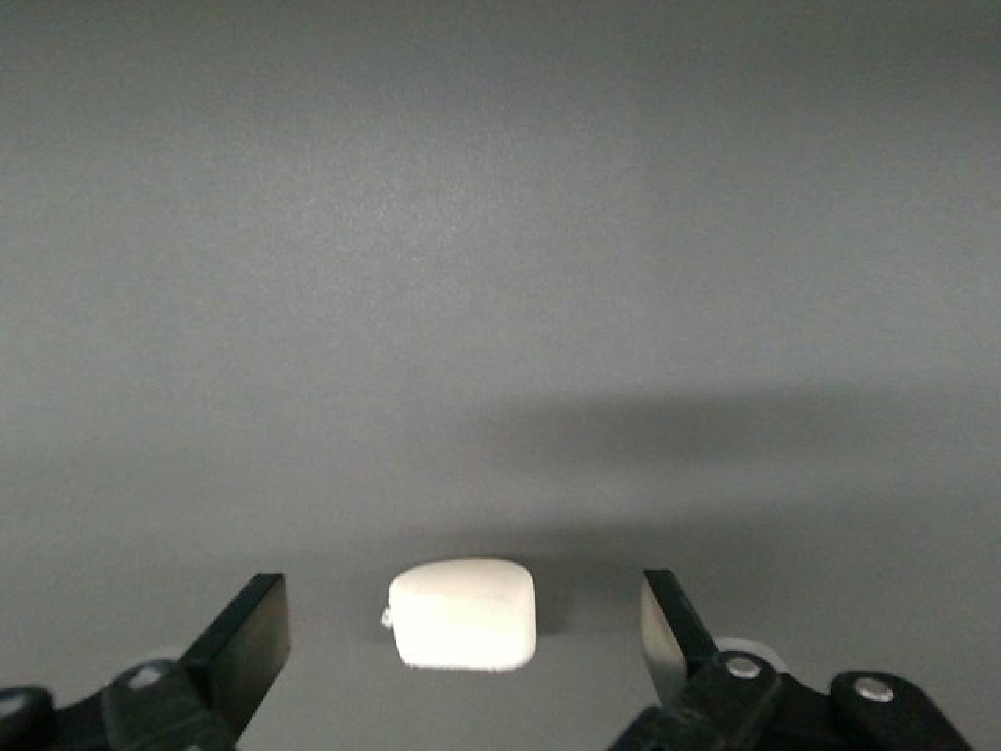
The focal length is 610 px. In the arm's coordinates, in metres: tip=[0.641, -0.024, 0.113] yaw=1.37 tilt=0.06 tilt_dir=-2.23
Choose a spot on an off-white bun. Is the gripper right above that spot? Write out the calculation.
Off-white bun: at (463, 612)
Going straight down, the gripper lands at: (497, 499)
Offset right in the image ≈ -0.014 m
Offset up in the image ≈ -0.044 m
Image right, in the arm's axes = (cos(yaw), sin(yaw)) = (cos(1.37), sin(1.37)) = (0.199, 0.980)
Image up, in the arm's axes = (-sin(yaw), cos(yaw)) = (-0.980, 0.199)
Move = offset right × image right + offset up × image up = -0.014 × (0.199, 0.980) + (-0.044) × (-0.980, 0.199) = (0.040, -0.022) m
Target = tip + move = (0.641, -0.024) + (0.040, -0.022) = (0.681, -0.046) m
Length of the move = √(0.040² + (-0.022)²) = 0.046 m
Lined up (within 0.02 m)? 0.046 ≥ 0.02, so no
